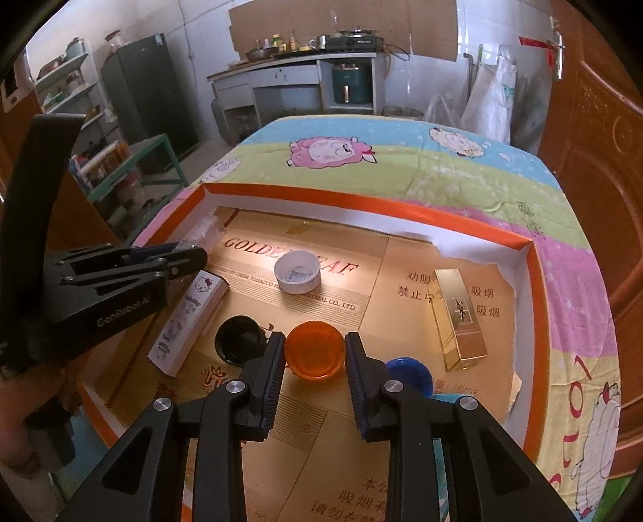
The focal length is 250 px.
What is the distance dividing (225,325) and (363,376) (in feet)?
0.30

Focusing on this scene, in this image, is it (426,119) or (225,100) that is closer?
(426,119)

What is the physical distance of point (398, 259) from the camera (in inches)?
6.65

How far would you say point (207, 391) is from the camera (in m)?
0.13

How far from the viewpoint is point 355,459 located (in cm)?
9.8

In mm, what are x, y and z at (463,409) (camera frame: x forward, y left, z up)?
(58, -45, -41)

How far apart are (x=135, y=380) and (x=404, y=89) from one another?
6.469ft

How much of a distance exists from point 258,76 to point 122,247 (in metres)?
1.67

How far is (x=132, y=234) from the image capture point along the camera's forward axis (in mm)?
1183

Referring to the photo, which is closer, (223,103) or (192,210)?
(192,210)

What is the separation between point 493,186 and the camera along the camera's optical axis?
0.729 ft

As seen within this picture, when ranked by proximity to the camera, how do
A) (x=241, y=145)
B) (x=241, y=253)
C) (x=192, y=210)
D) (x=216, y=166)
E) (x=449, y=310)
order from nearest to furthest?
(x=449, y=310) → (x=241, y=253) → (x=192, y=210) → (x=216, y=166) → (x=241, y=145)

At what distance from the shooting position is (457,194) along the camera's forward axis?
0.21 m

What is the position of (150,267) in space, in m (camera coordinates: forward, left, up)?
(0.120, 0.096, 0.004)

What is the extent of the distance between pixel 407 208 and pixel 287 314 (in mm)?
109

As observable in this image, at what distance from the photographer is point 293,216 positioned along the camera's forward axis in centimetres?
21.3

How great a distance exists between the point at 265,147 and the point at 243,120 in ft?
5.58

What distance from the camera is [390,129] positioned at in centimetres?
33.2

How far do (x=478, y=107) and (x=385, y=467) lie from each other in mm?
1387

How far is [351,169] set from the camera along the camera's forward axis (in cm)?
26.0

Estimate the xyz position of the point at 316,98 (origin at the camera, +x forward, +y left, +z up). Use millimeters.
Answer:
(1457, 2, 1270)

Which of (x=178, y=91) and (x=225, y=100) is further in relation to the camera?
(x=178, y=91)

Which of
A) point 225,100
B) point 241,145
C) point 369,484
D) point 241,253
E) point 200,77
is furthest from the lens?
point 200,77
